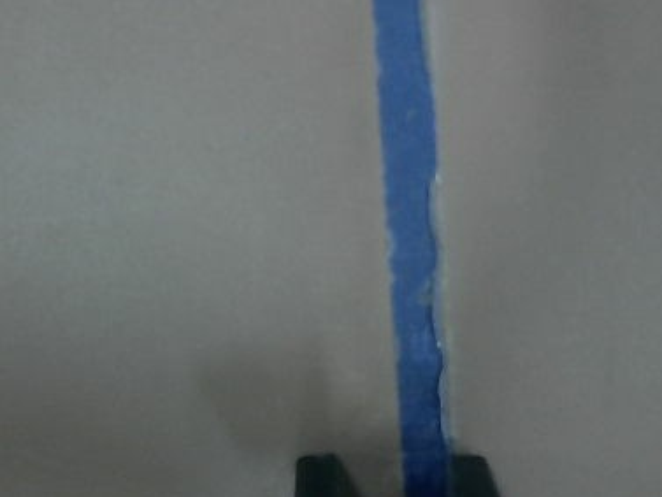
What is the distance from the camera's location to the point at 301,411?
15.4 cm

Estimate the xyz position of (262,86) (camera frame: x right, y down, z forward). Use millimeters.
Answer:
(-12, -29, 143)

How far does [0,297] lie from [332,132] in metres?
0.067

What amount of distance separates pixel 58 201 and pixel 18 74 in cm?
2.3

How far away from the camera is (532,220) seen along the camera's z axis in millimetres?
150

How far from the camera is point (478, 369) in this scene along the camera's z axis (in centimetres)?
15.4

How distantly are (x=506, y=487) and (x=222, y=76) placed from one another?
0.094 m

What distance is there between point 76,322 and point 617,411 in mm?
103

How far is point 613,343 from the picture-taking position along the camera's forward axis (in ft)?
0.507

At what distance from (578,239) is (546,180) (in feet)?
0.042

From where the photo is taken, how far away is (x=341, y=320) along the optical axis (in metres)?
0.151

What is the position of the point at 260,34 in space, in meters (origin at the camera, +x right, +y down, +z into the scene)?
(-0.012, -0.038, 0.141)

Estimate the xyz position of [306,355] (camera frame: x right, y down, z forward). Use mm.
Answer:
(-5, 20, 152)

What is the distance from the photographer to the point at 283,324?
0.496 ft

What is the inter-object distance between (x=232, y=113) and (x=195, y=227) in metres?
0.022

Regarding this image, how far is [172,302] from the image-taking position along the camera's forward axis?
0.149 metres

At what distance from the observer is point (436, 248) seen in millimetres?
150

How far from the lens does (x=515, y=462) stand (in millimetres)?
158
